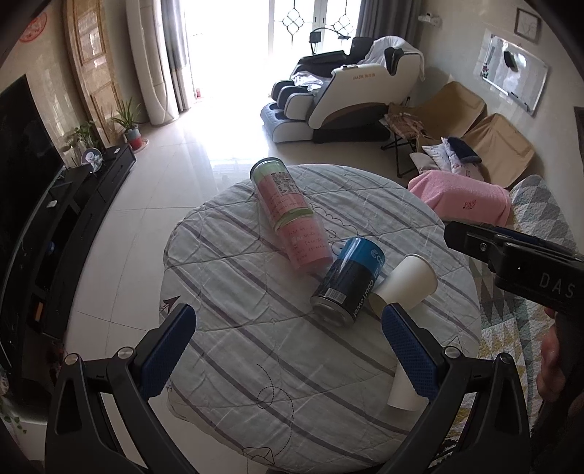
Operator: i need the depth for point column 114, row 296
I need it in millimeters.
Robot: Approximately 953 millimeters.
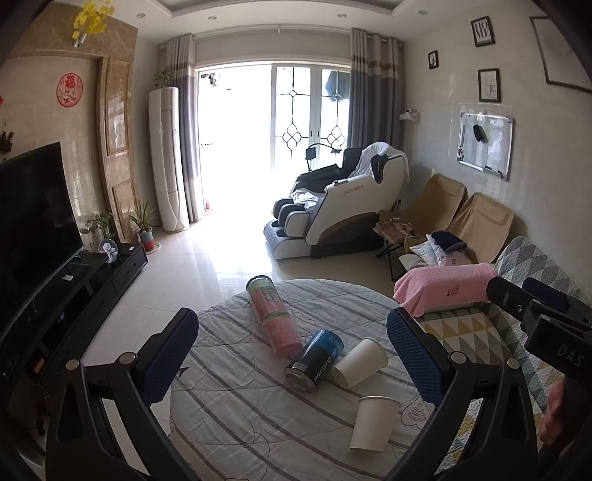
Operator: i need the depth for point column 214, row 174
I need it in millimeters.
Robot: Approximately 2973 millimeters.
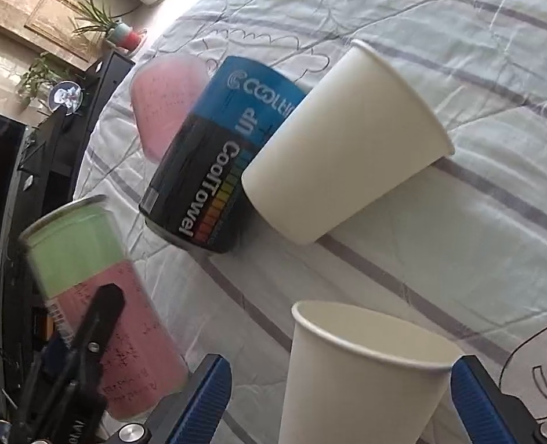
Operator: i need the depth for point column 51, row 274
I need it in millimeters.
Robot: Approximately 181 millimeters.
